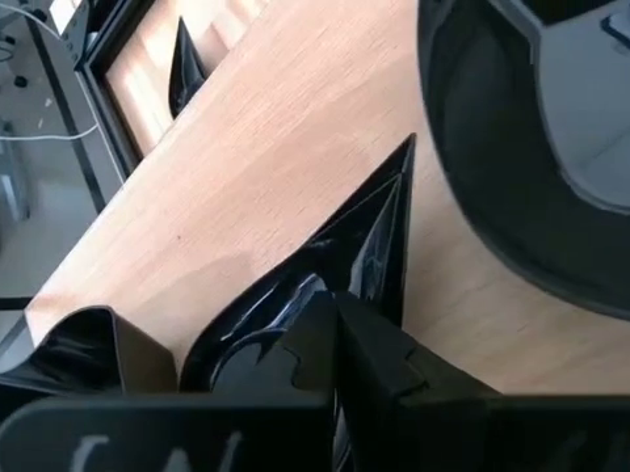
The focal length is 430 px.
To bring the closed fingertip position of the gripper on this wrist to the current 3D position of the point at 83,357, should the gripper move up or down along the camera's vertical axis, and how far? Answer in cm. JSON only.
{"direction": "down", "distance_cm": 2.5}

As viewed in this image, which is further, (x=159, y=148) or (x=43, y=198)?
(x=43, y=198)

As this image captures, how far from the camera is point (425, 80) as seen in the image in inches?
3.76

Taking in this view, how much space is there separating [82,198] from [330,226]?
2227 millimetres

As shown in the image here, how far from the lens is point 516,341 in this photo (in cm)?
9.9

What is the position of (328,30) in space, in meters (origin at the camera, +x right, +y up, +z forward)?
(0.004, 0.065, 0.135)

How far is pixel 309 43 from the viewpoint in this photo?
138 millimetres

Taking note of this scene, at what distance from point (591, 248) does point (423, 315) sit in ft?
0.140

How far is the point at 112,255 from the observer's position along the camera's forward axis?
0.183 metres

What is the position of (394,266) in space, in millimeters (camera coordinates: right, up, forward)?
(20, -8, 110)

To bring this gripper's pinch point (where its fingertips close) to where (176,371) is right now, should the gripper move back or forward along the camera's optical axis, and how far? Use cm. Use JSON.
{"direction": "forward", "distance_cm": 4.4}

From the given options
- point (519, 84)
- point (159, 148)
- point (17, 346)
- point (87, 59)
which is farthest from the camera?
point (87, 59)

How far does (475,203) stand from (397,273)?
0.101ft

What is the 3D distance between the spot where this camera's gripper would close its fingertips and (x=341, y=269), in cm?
1.2

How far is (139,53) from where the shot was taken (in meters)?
0.438

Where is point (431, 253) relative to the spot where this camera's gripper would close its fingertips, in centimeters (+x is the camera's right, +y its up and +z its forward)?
(2.4, 1.6, 0.1)

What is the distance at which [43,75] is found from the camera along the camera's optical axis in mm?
2317

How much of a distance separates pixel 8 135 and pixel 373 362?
305.4 centimetres

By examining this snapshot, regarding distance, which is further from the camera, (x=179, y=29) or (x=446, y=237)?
(x=179, y=29)

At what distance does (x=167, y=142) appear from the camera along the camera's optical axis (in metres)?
0.172

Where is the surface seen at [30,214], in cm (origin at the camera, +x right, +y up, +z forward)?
(-156.1, 11.9, 225.6)

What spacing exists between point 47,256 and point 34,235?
190 millimetres

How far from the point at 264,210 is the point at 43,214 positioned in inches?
98.32

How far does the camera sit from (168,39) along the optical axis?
41.3 centimetres

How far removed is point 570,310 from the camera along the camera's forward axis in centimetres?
9.5

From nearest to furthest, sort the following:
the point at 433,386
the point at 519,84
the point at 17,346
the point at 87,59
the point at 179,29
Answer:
the point at 433,386 < the point at 519,84 < the point at 17,346 < the point at 179,29 < the point at 87,59

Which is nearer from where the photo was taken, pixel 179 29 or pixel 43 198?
pixel 179 29
